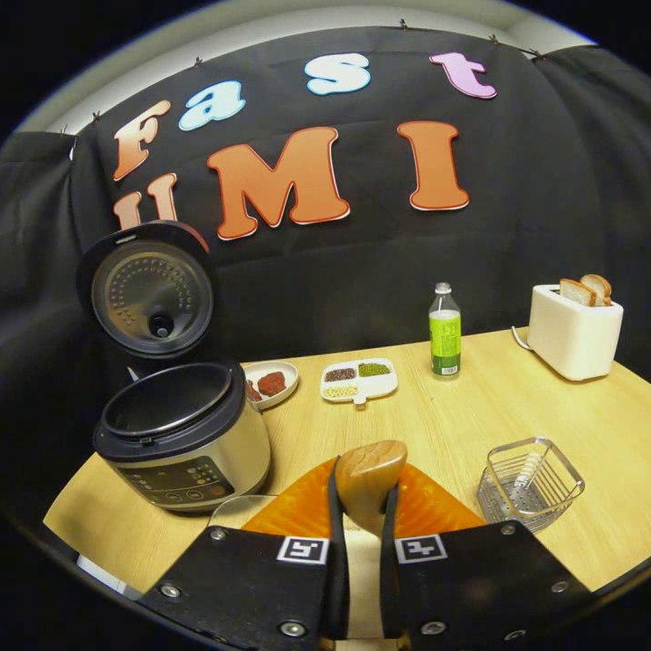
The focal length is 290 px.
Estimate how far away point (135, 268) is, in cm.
31.7
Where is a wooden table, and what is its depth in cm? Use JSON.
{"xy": [591, 425], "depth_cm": 32.0}
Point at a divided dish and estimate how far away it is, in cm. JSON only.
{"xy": [359, 380], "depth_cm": 61.6}
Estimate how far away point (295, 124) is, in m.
0.59
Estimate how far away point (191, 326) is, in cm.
41.1
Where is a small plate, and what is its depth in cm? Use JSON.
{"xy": [290, 379], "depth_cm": 66.4}
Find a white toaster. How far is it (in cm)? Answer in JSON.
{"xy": [574, 331], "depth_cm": 42.0}
